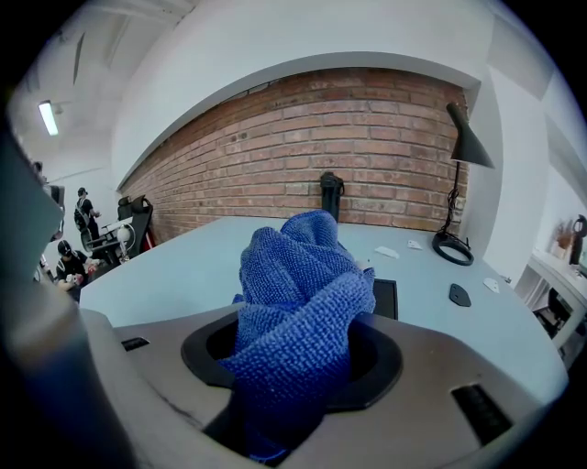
Input: What's the front-to-back distance from point (397,240) to point (310,199), relative to the camera? (Unit: m) Number only.
Output: 0.21
Input: Would point (350,209) be more than 1 metre from the camera in this shot?
Output: No.
Input: Tell me how far into the scene point (365,138) sits, measured from the camera. (Unit: m) Number only.
Output: 0.45
Input: Please report the distance between the lens and point (246,160). (Unit: m) Number only.
Output: 0.66
